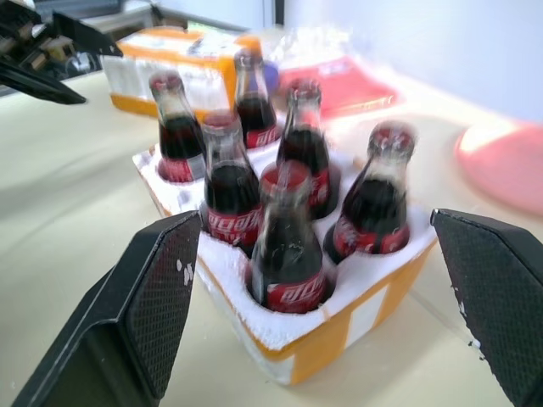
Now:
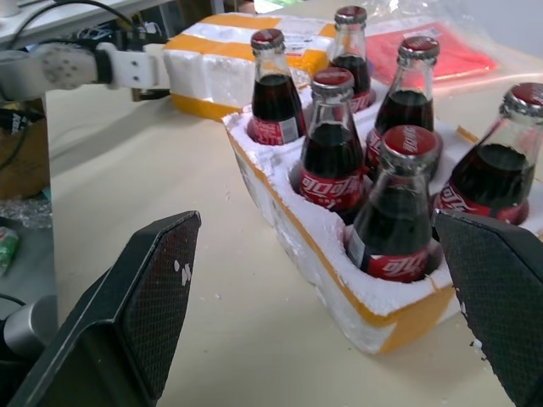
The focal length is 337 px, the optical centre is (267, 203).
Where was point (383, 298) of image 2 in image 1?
[279, 331]
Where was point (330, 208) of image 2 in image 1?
[236, 243]
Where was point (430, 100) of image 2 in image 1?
[322, 136]
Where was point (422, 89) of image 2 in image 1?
[313, 126]
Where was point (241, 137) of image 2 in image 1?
[151, 176]
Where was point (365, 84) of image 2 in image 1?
[270, 119]
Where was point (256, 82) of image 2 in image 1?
[160, 124]
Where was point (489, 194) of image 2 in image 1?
[372, 222]
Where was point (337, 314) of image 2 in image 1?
[249, 348]
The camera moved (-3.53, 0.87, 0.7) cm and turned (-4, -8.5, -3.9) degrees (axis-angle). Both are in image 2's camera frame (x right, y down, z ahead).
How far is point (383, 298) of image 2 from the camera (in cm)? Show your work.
In image 1: (279, 331)
Lens distortion: small
With the camera's turn undone = (279, 331) rotated by (4, 8.5, 3.9) degrees = (321, 309)
Disparity in x = 321 − 383 = -62 px
Pixels from centre = 321 − 267 = 54 px
Depth = (focal length × move right − pixels from centre × move ahead) ÷ disparity = (337 × (-3.53) − 54 × 0.7) ÷ (-62) = (-1189.61 − 37.8) ÷ (-62) = -1227.41 ÷ (-62) = 19.8 cm
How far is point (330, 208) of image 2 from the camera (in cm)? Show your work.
In image 1: (236, 243)
Lens distortion: small
With the camera's turn undone = (236, 243) rotated by (4, 8.5, 3.9) degrees = (284, 219)
Disparity in x = 284 − 330 = -46 px
Pixels from centre = 284 − 267 = 17 px
Depth = (focal length × move right − pixels from centre × move ahead) ÷ disparity = (337 × (-3.53) − 17 × 0.7) ÷ (-46) = (-1189.61 − 11.9) ÷ (-46) = -1201.51 ÷ (-46) = 26.1 cm
